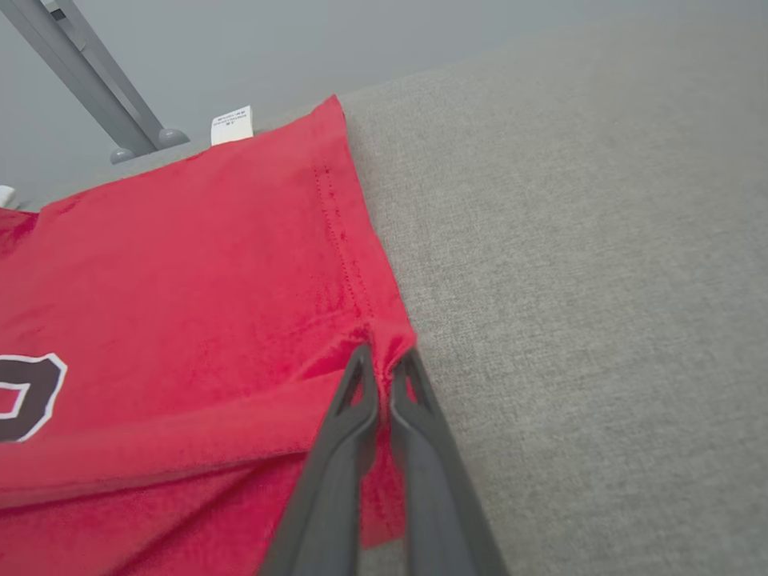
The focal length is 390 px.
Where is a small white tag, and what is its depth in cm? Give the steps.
Pixel: (232, 124)
Edge pixels: (211, 130), (252, 121)
Size in pixels = sqrt((252 - 211)^2 + (130 - 121)^2) = 42 px
Real size ≈ 2.5 cm
Depth = focal length * real size / size in pixels = 390 * 2.5 / 42 = 23.2 cm
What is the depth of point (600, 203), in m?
0.149
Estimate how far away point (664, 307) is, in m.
0.122
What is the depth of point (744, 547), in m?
0.088
